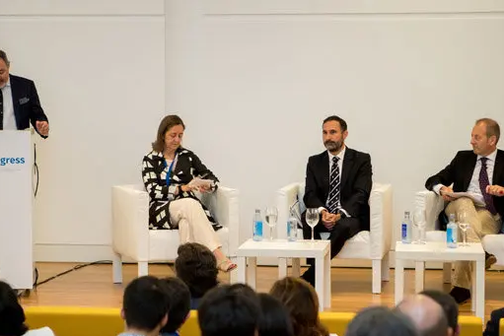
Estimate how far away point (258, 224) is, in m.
7.496
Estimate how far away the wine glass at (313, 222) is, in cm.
732.8
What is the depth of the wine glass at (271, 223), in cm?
737.9
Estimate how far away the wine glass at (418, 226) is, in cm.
723.4
